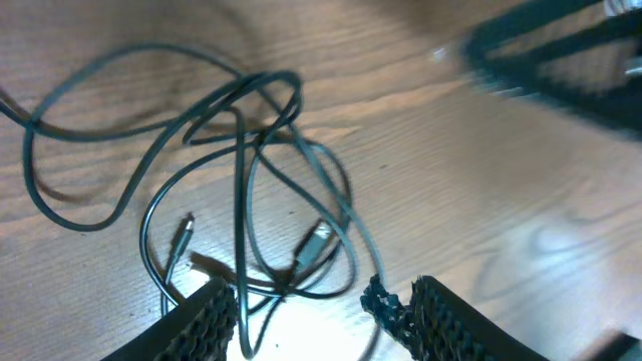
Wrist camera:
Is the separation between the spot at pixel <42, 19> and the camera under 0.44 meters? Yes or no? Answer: Yes
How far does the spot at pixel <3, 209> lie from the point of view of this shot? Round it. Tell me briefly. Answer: About 0.21 meters from the camera.
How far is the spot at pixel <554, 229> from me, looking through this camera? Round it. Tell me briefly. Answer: It's roughly 0.39 meters from the lens.
